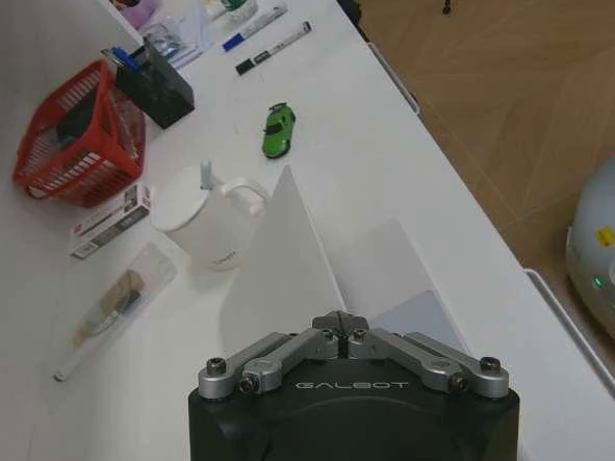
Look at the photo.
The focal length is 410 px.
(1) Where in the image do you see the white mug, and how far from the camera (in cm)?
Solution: (208, 224), 42.7 centimetres
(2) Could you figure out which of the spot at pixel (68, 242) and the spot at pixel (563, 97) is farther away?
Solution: The spot at pixel (563, 97)
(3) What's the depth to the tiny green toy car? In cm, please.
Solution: 53.3 centimetres
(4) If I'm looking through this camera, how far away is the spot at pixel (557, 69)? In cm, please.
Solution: 133.2 centimetres
